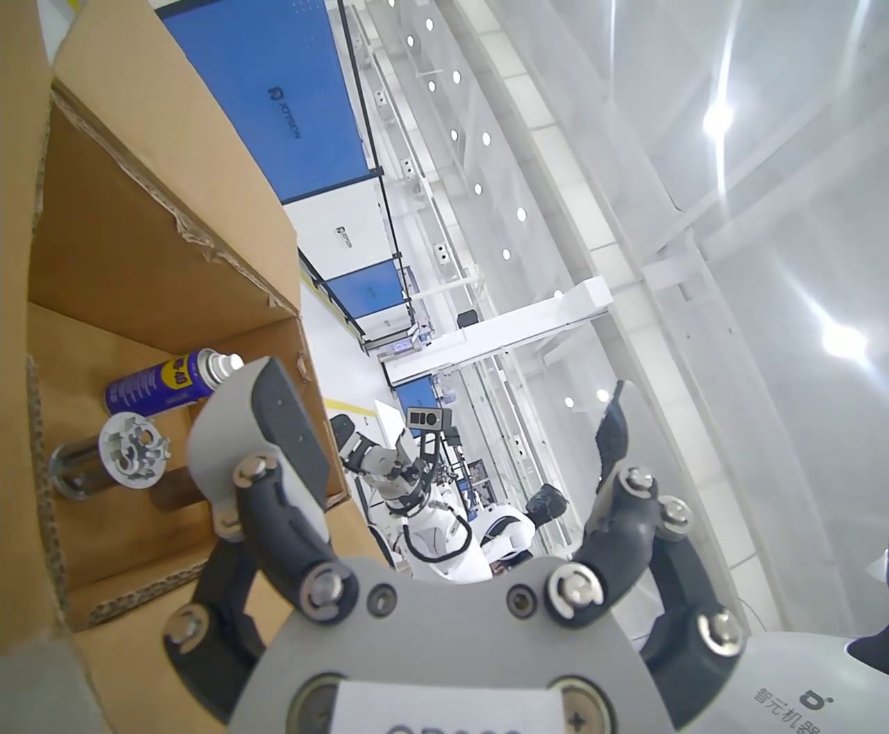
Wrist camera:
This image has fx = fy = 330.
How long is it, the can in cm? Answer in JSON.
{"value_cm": 12.1}
